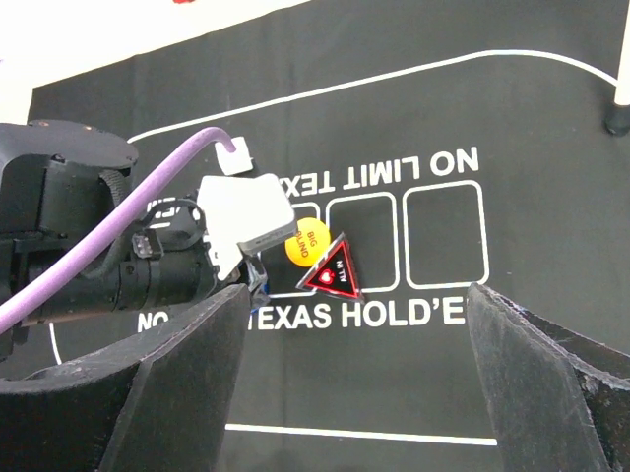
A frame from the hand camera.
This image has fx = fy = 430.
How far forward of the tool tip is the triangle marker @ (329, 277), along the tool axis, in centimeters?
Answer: 17.1 cm
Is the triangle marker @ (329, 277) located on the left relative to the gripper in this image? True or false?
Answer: true
